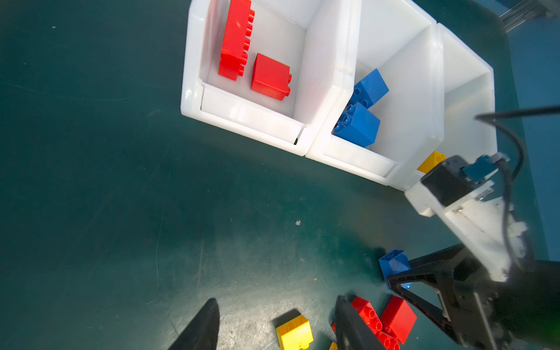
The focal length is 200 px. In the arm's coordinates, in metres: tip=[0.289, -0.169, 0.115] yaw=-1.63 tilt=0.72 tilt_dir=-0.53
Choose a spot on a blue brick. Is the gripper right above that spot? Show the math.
Blue brick: at (370, 89)
Where the gripper would land: (238, 254)
Offset right in the image ≈ 0.152 m
Offset up in the image ≈ 0.177 m
Image right, in the arm's axes = (cos(yaw), sin(yaw)) = (cos(-1.63), sin(-1.63)) = (-0.059, -0.998)
Image up, in the arm's axes = (-sin(yaw), cos(yaw)) = (0.998, -0.059)
Move = offset right * image right + offset up * image up = 0.152 * (-0.059, -0.998) + 0.177 * (0.998, -0.059) = (0.168, -0.162) m
Goal = tip + move = (0.289, -0.169) + (0.168, -0.162) = (0.457, -0.331) m
Distance to move = sqrt(0.168^2 + (-0.162)^2) = 0.233 m
Lined up (within 0.02 m)? 0.233 >= 0.02, so no
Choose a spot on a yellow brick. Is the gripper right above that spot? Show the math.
Yellow brick: at (294, 334)
Where the gripper would land: (238, 254)
Offset right in the image ≈ 0.053 m
Offset up in the image ≈ -0.071 m
Image right, in the arm's axes = (cos(yaw), sin(yaw)) = (cos(-1.63), sin(-1.63)) = (-0.059, -0.998)
Image up, in the arm's axes = (-sin(yaw), cos(yaw)) = (0.998, -0.059)
Move = offset right * image right + offset up * image up = 0.053 * (-0.059, -0.998) + (-0.071) * (0.998, -0.059) = (-0.074, -0.049) m
Goal = tip + move = (0.289, -0.169) + (-0.074, -0.049) = (0.215, -0.218) m
Distance to move = sqrt((-0.074)^2 + (-0.049)^2) = 0.089 m
Lined up (within 0.02 m)? 0.089 >= 0.02, so no
